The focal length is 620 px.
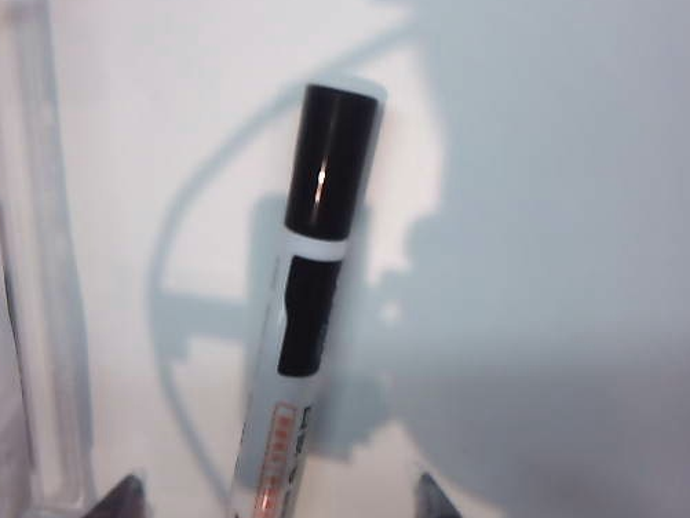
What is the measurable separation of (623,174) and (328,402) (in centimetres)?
8.5

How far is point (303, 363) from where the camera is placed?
0.144 meters

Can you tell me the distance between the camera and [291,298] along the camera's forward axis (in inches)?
5.45

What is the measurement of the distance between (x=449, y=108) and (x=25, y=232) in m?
0.108

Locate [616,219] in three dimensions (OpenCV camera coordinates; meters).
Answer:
(0.055, -0.008, 0.128)

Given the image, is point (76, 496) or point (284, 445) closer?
point (284, 445)

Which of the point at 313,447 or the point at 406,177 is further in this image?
the point at 313,447

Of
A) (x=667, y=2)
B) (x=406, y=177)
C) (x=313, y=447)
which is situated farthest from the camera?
(x=313, y=447)

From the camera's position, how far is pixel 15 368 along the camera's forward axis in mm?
167

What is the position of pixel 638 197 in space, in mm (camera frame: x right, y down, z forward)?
(59, -12, 126)

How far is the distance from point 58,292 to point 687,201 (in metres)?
0.146

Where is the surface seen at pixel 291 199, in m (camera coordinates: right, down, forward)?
(-0.012, -0.013, 0.134)

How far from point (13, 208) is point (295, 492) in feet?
0.331

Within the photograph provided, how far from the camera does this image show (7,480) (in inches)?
6.62

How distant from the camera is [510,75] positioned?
12.7 cm

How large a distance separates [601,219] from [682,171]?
0.68 inches

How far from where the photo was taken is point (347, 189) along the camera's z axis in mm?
131

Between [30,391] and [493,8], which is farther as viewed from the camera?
[30,391]

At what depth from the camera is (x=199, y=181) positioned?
152mm

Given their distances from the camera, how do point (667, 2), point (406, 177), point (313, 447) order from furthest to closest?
point (313, 447), point (406, 177), point (667, 2)

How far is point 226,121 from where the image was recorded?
147mm

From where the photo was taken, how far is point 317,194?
130 mm

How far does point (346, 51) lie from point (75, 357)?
0.339 ft
